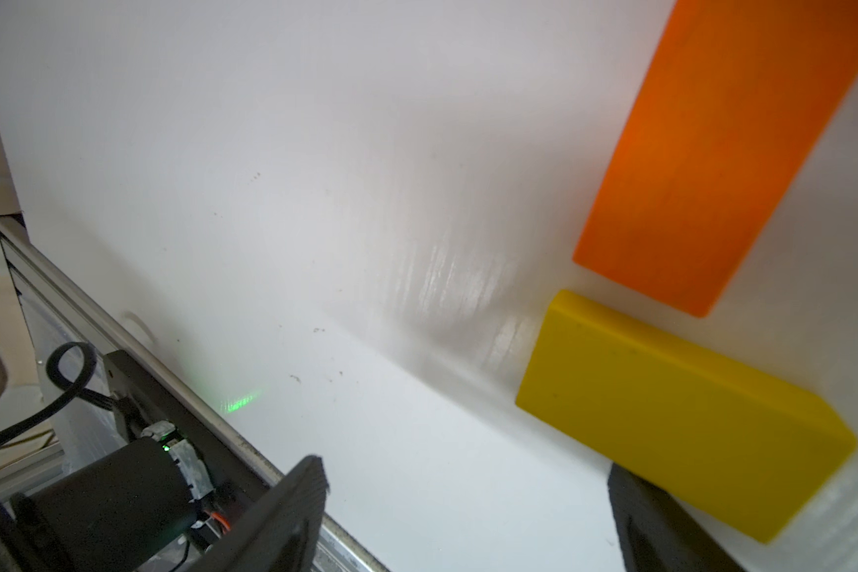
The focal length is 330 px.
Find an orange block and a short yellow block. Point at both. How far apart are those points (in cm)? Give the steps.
Orange block: pixel (756, 66), depth ~ 5.5 cm
Short yellow block: pixel (720, 432), depth ~ 6.9 cm
Offset in the image plane ~ 6.2 cm
Depth offset = 6.9 - 5.5 = 1.4 cm
Distance = sqrt(offset in the image plane**2 + depth offset**2) = sqrt(6.2**2 + 1.4**2) = 6.4 cm
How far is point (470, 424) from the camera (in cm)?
11.2
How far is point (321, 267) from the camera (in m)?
0.122
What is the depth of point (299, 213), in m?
0.120
